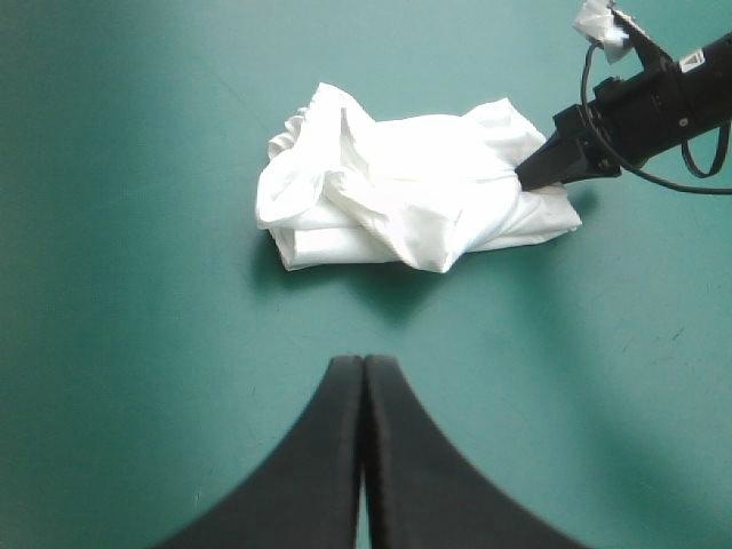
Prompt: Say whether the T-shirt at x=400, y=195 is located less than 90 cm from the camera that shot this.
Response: yes

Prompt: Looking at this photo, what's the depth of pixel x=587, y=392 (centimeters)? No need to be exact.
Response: 42 cm

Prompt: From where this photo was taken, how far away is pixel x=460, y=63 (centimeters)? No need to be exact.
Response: 57 cm

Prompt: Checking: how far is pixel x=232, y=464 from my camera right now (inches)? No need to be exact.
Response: 14 in

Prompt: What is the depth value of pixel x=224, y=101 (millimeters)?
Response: 491 mm

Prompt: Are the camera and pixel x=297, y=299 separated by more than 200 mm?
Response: yes

